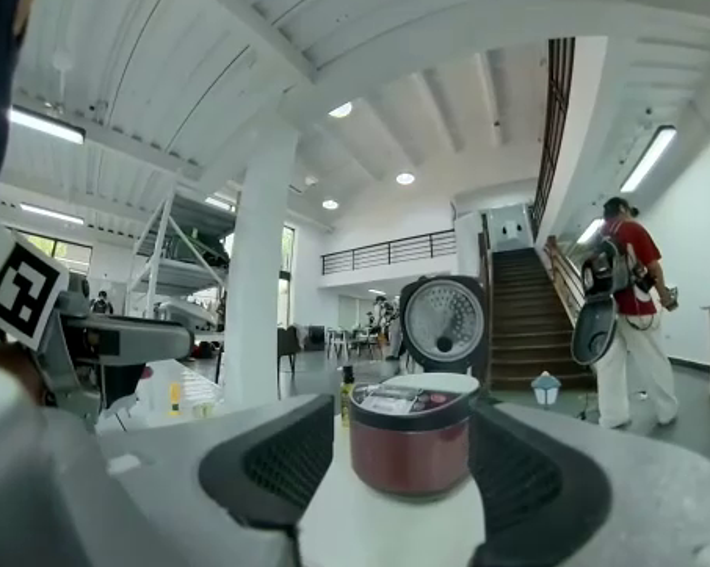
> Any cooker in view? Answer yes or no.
yes
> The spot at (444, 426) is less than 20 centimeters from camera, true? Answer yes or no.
no
